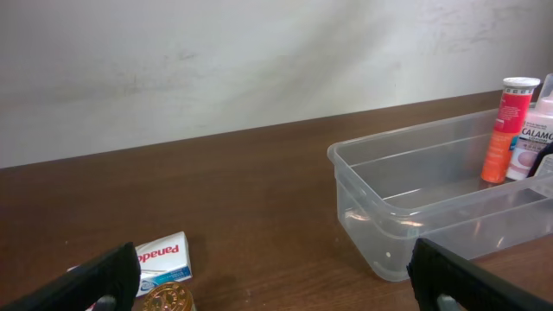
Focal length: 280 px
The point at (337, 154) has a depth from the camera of 30.1 centimetres.
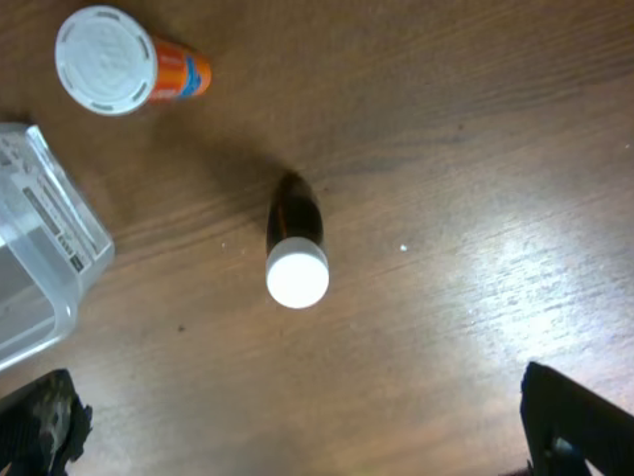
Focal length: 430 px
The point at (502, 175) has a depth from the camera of 30.8 centimetres.
